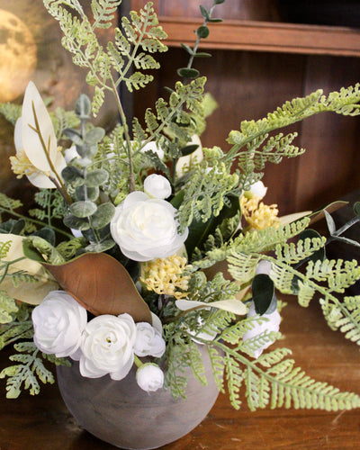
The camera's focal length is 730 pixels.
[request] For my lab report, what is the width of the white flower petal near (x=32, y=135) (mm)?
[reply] 33mm.
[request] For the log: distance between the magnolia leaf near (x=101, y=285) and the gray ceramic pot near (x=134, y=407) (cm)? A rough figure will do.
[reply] 17cm.
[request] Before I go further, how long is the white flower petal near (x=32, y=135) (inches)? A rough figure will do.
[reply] 4in.
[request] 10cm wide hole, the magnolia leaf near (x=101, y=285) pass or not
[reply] Yes.
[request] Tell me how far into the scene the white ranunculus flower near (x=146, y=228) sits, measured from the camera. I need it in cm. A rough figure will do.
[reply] 74cm.
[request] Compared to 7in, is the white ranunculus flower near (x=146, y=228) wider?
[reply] No.
